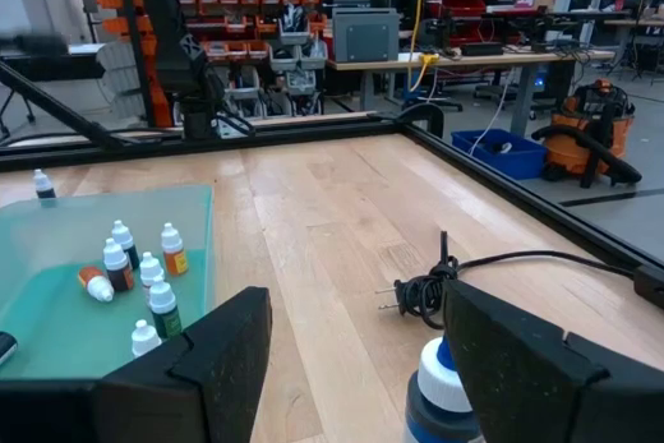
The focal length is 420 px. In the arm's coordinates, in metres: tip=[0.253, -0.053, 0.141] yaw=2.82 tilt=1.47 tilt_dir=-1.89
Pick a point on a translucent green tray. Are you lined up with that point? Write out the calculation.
Translucent green tray: at (3, 286)
Where the gripper would land if lowered vertically: below the image
Gap right in the image ≈ -0.290 m
Gap up in the image ≈ 0.206 m
Image right, in the arm's axes = (cos(yaw), sin(yaw)) = (cos(2.82), sin(2.82)) = (-0.949, 0.316)
Image up, in the arm's axes = (-sin(yaw), cos(yaw)) = (-0.316, -0.949)
Move = gap right × image right + gap up × image up = -0.290 × (-0.949, 0.316) + 0.206 × (-0.316, -0.949) = (0.210, -0.287) m
New position = tip + move = (0.253, -0.053) + (0.210, -0.287) = (0.463, -0.340) m
Distance to move = √(0.210² + (-0.287)²) = 0.356 m
Lined up (within 0.02 m)? 0.356 ≥ 0.02, so no
